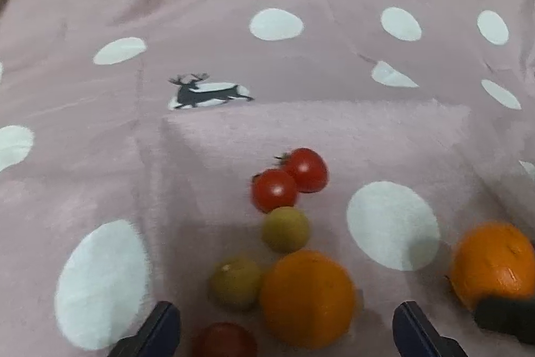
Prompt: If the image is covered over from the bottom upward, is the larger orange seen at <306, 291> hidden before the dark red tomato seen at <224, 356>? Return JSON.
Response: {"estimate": "no"}

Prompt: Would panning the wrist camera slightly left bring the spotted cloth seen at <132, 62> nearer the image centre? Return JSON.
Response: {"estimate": "yes"}

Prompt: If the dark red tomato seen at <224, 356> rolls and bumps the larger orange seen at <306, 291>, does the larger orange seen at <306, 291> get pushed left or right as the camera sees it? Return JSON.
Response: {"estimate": "right"}

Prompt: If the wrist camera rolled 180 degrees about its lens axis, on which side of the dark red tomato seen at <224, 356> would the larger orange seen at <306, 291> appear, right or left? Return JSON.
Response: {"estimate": "left"}

